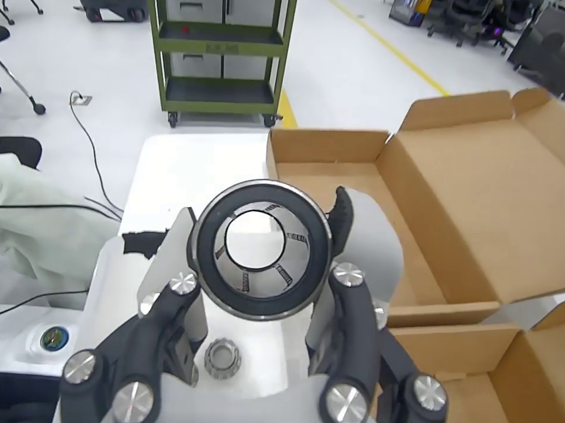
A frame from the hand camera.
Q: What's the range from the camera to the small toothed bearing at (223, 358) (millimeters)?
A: 291 millimeters
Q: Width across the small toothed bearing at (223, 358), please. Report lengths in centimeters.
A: 4 centimeters
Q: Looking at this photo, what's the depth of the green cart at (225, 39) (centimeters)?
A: 141 centimeters
